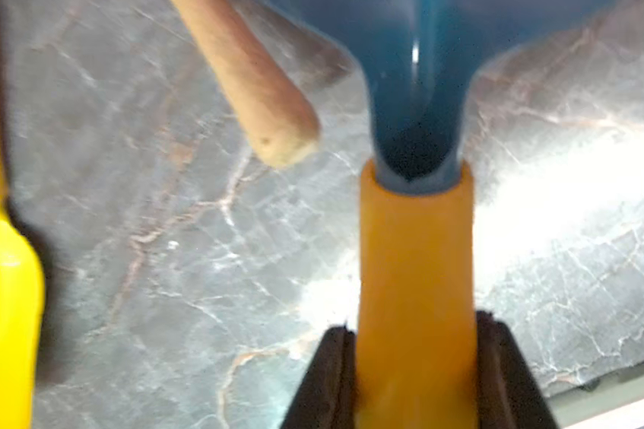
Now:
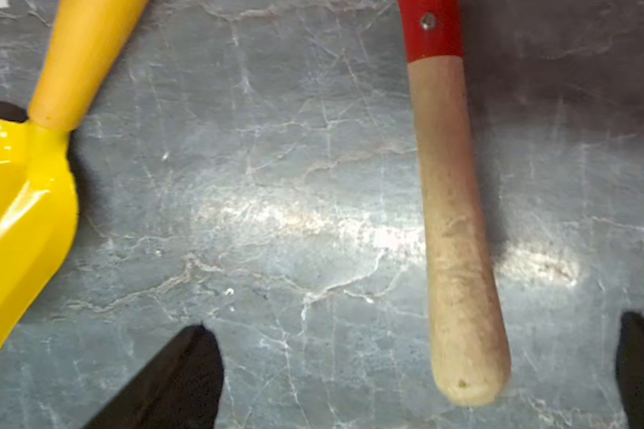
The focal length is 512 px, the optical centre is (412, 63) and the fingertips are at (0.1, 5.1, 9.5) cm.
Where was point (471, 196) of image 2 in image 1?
[223, 18]
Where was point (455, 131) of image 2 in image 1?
out of view
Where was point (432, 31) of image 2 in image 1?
out of view
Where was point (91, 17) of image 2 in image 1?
out of view
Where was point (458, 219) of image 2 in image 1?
[218, 38]
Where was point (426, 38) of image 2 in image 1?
out of view
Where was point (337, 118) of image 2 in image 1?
[157, 54]
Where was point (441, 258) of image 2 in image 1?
[219, 69]
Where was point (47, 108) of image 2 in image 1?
out of view
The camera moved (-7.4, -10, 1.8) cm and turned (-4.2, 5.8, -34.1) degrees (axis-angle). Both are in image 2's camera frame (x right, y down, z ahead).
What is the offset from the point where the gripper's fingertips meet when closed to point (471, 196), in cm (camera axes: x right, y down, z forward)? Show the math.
Match in image 1: (223, 18)
Lens distortion: small
Corrected for the turn = (223, 18) rotated by (4.2, -5.8, 34.1) degrees = (234, -140)
Disparity in y = -140 - 196 = -336 px
Pixels from centre = -140 - 63 = -203 px
Depth = (focal length · move down - pixels from centre · move ahead) / disparity = (512 · (-10) - (-203) · 1.8) / (-336) = (-5120 - (-365.4)) / (-336) = -4754.6 / (-336) = 14.2 cm
Right of the camera ≈ 1.6 cm
Down from the camera ≈ 3.4 cm
Offset = (right, down, depth) - fingertips = (1.6, 3.4, 14.2) - (0.1, 5.1, 9.5) = (1.5, -1.7, 4.7) cm
Between the fingers? no
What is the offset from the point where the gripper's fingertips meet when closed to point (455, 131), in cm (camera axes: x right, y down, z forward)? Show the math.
Match in image 1: out of view, so can't triangulate
Depth ≈ 15.0 cm
Right of the camera ≈ 1.3 cm
Down from the camera ≈ 1.8 cm
Offset = (right, down, depth) - fingertips = (1.3, 1.8, 15.0) - (0.1, 5.1, 9.5) = (1.2, -3.3, 5.5) cm
Between the fingers? no
